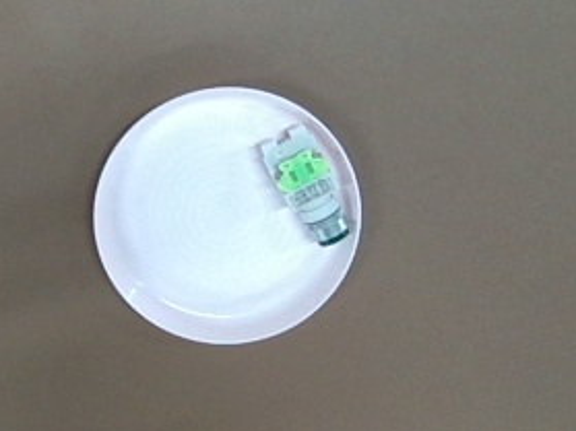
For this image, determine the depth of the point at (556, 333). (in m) Maybe 0.626 meters.
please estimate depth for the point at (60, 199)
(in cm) About 55.2 centimeters from the camera.
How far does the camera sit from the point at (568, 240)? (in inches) Its depth is about 23.9 inches.
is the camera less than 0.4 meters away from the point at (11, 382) no
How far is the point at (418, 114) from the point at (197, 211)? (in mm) Looks like 166 millimeters.
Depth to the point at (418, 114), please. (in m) 0.570 meters or so.
